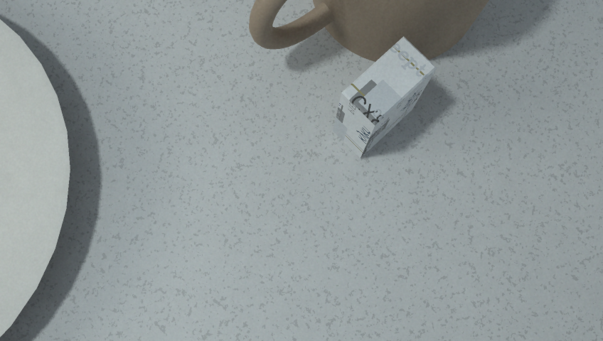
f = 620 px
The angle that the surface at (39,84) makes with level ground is 27 deg.
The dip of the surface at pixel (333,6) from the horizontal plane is 89 deg.
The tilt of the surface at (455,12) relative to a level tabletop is 88 deg.
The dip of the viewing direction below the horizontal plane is 77 deg.
